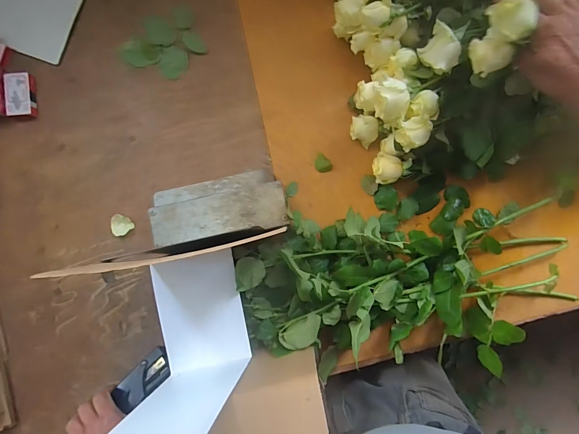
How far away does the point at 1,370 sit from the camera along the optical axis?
21.27 inches

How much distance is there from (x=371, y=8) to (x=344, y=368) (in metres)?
0.557

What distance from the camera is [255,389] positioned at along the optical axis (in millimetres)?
374

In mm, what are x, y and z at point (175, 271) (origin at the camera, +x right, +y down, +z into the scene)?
(-166, 81, 490)

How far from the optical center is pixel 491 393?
4.014 ft

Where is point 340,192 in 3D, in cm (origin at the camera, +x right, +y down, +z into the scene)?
(9.1, -4.3, 56.0)

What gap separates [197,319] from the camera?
0.485 m

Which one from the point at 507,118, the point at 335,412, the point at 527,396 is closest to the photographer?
the point at 507,118

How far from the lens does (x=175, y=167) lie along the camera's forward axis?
57.1cm

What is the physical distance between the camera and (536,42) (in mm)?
349

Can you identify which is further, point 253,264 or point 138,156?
point 138,156

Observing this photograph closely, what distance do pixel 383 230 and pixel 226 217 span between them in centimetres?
26.2

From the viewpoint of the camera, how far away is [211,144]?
0.570 m

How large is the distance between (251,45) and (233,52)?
32mm

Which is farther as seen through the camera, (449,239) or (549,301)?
(549,301)

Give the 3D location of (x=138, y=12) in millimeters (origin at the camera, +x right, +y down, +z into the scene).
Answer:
(-252, -344, 565)

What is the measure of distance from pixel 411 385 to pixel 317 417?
0.255m

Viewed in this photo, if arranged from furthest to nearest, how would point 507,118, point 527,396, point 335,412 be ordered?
point 527,396
point 335,412
point 507,118

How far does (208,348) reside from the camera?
48.0 centimetres

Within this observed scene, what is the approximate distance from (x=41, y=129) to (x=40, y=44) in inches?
5.50

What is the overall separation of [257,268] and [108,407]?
29.0 centimetres

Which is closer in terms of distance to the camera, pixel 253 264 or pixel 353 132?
pixel 253 264

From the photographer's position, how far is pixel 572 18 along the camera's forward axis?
0.341 meters
